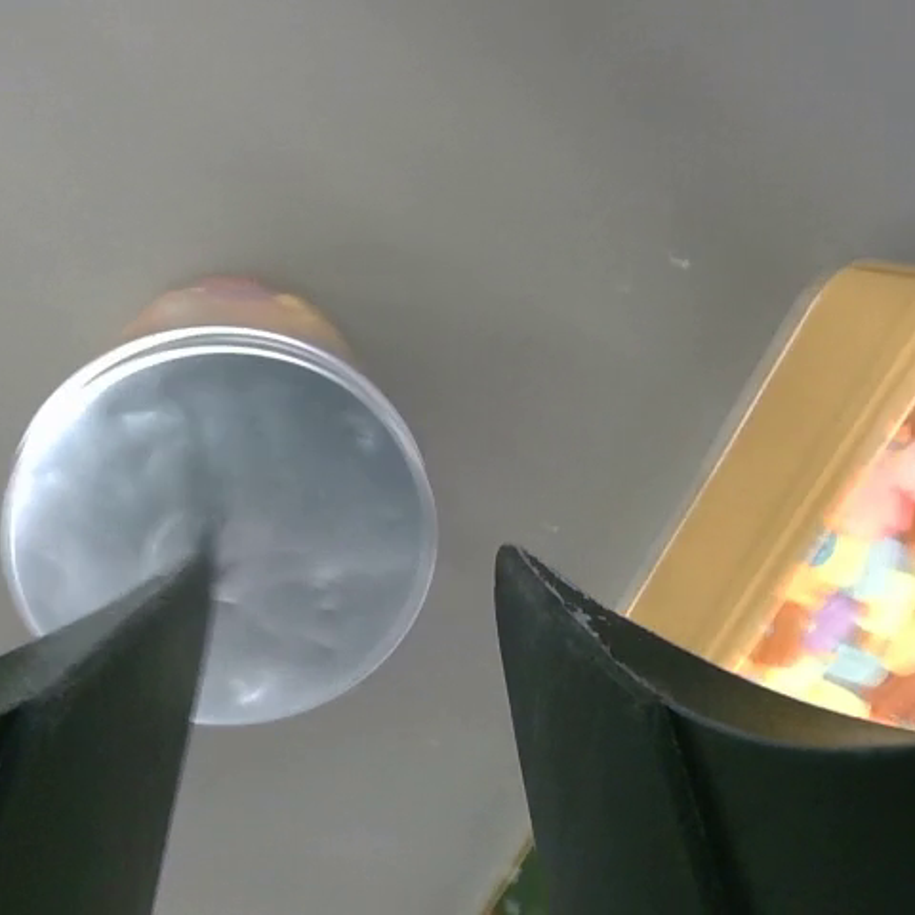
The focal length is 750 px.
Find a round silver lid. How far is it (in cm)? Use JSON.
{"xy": [241, 433], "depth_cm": 13.7}
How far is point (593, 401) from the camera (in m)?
0.256
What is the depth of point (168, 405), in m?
0.133
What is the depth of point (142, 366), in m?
0.130
